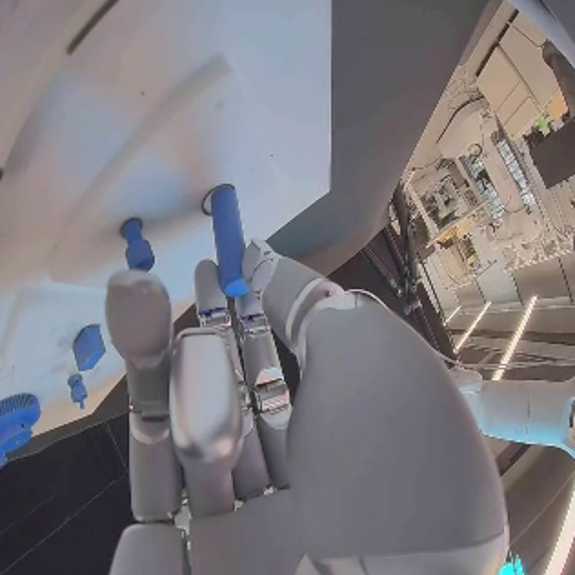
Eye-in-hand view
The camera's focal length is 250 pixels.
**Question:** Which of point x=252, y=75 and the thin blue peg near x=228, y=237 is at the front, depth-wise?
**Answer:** Point x=252, y=75.

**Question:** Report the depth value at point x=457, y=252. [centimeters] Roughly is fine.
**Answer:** About 259 centimeters.

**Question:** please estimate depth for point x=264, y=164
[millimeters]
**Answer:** About 155 millimeters.

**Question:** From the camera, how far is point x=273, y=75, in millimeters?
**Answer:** About 104 millimeters.

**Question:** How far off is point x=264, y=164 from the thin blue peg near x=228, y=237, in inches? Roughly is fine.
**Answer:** About 2 inches.

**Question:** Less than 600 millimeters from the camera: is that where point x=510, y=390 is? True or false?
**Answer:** True.

